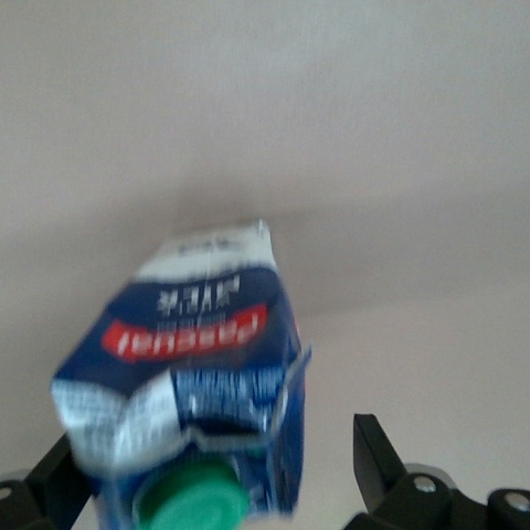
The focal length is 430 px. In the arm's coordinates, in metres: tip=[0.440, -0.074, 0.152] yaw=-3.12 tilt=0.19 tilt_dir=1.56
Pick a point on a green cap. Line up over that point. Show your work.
Green cap: at (189, 495)
Going straight down, the gripper lands at: (239, 287)
Error right in the image: about -0.007 m
Error up in the image: about 0.015 m, ignoring height (the point only appears below the landing spot because of the viewpoint)
Image right, in the arm's axes = (cos(yaw), sin(yaw)) = (cos(-3.12), sin(-3.12)) = (-1.000, -0.022)
Image up, in the arm's axes = (-sin(yaw), cos(yaw)) = (0.022, -1.000)
Move = error right * image right + error up * image up = -0.007 * (-1.000, -0.022) + 0.015 * (0.022, -1.000) = (0.007, -0.015) m
Target = tip + move = (0.440, -0.074) + (0.007, -0.015) = (0.447, -0.089) m
Length of the move = sqrt(0.007^2 + (-0.015)^2) = 0.017 m
Lined up already (within 0.02 m)? 0.017 < 0.02, so yes
